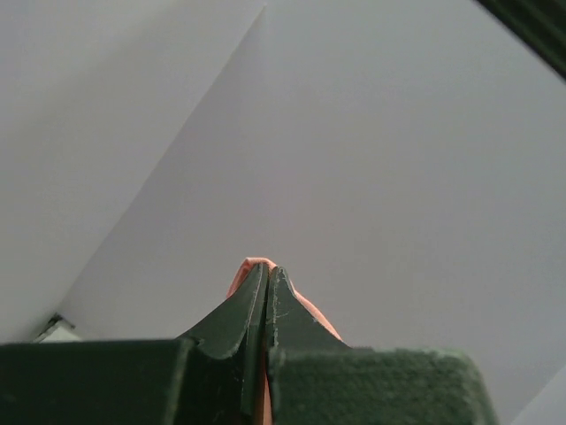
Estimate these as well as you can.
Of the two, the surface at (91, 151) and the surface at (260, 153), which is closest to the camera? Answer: The surface at (91, 151)
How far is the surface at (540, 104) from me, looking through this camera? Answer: 72.6 cm
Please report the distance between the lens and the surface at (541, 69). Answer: 71.6 cm
